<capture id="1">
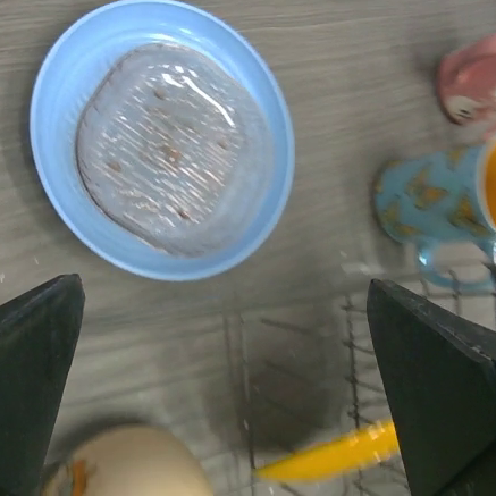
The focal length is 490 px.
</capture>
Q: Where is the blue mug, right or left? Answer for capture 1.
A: right
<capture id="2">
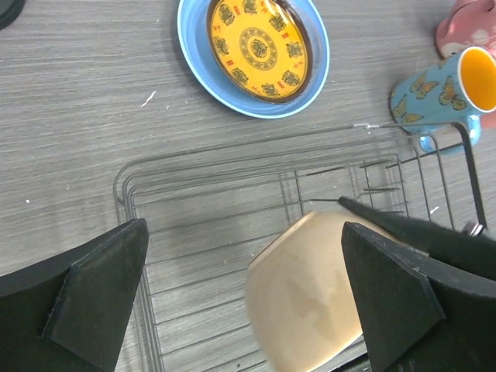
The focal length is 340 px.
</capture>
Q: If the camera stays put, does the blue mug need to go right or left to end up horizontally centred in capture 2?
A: left
